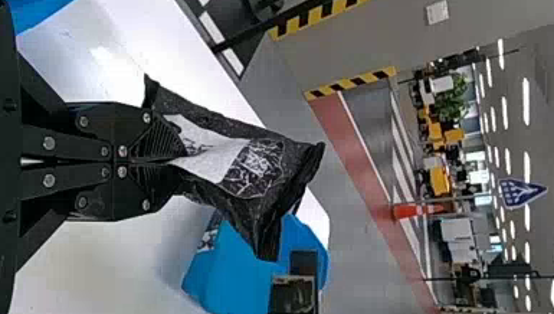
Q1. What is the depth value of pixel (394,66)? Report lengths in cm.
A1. 239 cm from the camera.

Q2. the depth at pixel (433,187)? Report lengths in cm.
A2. Roughly 655 cm from the viewpoint.

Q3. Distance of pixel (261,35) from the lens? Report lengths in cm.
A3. Depth: 236 cm.

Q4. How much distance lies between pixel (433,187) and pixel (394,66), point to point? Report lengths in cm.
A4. My estimate is 500 cm.

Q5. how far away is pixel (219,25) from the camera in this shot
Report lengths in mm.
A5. Estimated at 1946 mm.

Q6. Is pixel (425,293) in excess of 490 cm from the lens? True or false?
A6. true

